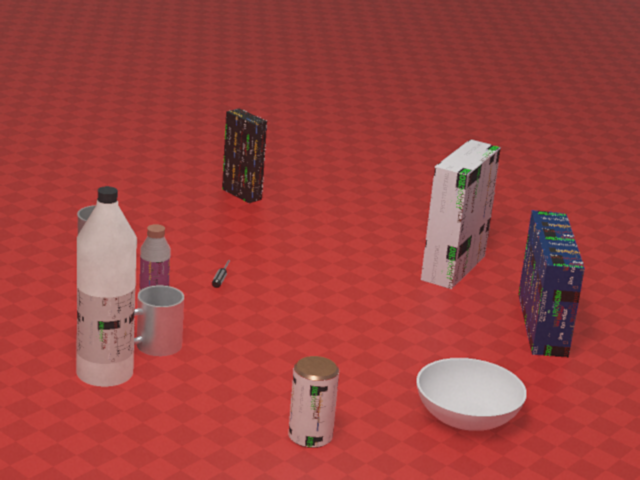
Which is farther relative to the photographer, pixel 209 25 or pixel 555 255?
pixel 209 25

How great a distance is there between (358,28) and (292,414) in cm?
219.8

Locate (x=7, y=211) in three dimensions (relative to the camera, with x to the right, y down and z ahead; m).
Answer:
(-0.609, -0.056, 2.640)

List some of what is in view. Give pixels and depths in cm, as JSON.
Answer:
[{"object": "bowl", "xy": [470, 393], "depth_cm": 214.0}, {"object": "bottle", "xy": [106, 294], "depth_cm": 202.3}]

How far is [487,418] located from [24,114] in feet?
5.12

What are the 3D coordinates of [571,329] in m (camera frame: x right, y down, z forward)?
(0.421, 0.150, 2.266)

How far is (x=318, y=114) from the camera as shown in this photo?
3.29 metres

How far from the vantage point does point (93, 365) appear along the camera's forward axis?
6.813 feet

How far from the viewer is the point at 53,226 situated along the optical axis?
2595 mm

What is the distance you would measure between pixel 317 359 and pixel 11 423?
457 mm

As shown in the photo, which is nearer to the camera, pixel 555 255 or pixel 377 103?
pixel 555 255

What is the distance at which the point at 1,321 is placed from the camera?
2.25 m

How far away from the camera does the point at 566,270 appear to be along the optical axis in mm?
2220

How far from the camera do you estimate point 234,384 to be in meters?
2.13

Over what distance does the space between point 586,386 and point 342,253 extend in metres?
0.59

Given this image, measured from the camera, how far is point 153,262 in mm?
2321

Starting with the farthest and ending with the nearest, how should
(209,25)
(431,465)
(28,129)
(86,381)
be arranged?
(209,25), (28,129), (86,381), (431,465)

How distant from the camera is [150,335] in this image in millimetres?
2172
